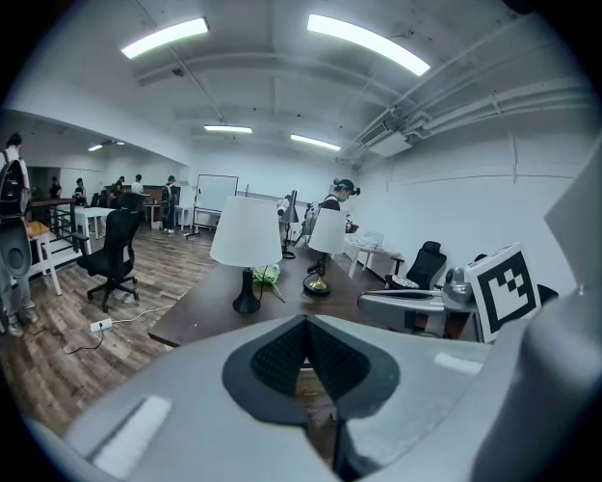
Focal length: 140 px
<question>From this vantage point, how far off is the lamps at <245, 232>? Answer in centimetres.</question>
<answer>It's about 35 centimetres away.</answer>
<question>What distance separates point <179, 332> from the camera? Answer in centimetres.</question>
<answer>28 centimetres.</answer>
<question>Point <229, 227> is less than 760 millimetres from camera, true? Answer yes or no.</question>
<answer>Yes.</answer>
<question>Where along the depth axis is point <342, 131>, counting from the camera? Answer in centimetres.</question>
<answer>Somewhere near 299 centimetres.</answer>
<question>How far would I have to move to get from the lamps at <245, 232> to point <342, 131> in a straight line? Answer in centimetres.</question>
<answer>Best guess: 391 centimetres.</answer>
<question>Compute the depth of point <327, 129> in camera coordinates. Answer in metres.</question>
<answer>3.05 metres or so.</answer>
